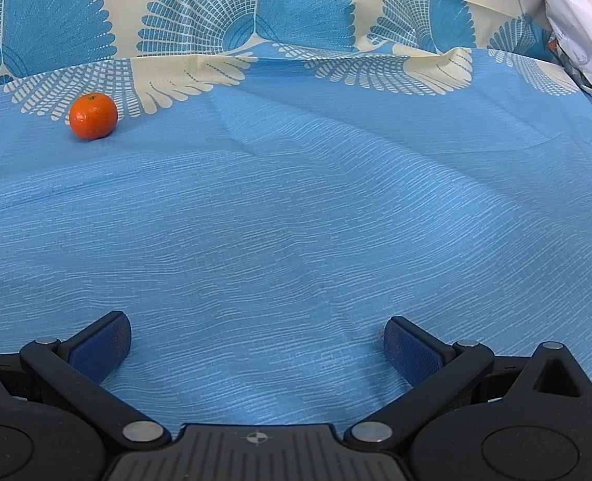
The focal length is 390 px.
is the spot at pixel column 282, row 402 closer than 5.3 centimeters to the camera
no
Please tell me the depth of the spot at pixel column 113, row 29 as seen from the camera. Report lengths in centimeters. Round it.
about 34 centimeters
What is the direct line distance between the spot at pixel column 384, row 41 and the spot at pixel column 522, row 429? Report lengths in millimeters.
about 486 millimeters
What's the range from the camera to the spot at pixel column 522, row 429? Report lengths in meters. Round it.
about 0.05 meters
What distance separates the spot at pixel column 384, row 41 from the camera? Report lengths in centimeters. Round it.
about 44 centimeters
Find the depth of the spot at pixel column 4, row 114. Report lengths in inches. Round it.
about 10 inches
